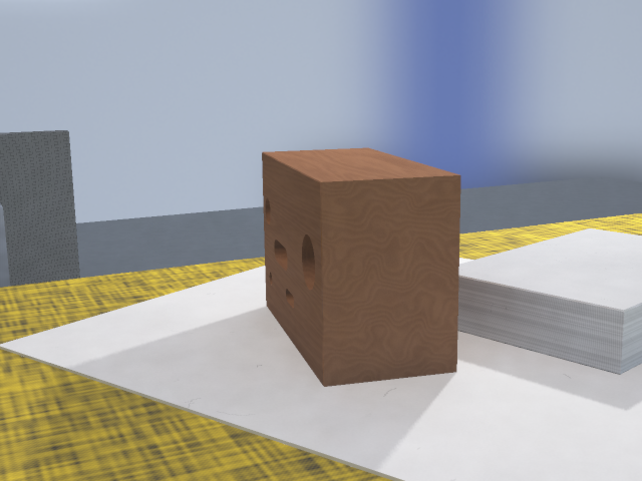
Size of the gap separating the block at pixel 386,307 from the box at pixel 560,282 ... 1.9 cm
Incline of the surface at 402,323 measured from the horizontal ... 90 deg
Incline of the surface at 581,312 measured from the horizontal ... 90 deg
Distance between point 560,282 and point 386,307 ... 11.9 cm
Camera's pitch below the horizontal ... 12 deg
